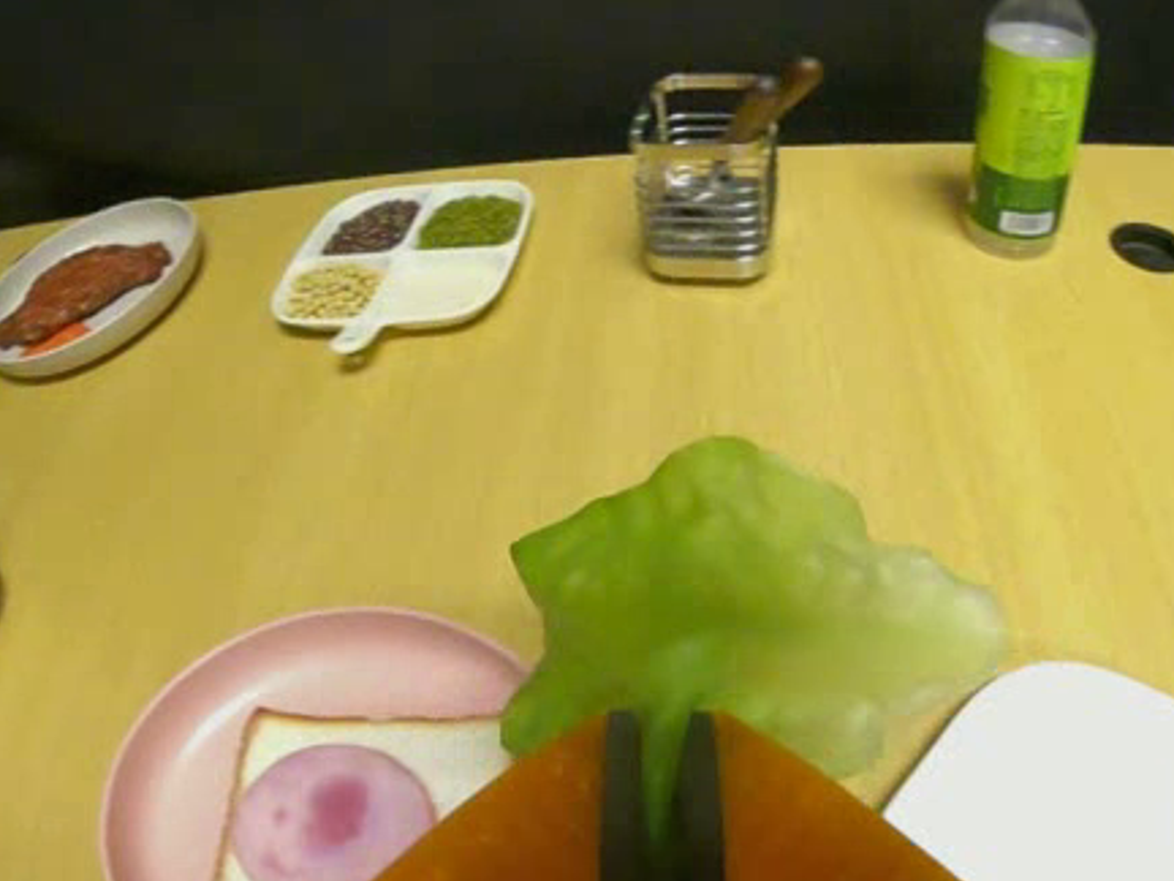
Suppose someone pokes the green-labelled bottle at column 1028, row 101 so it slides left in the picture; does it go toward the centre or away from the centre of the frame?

Toward the centre

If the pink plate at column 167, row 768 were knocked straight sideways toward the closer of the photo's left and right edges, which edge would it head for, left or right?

Left

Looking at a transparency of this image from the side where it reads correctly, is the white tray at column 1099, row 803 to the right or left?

Right

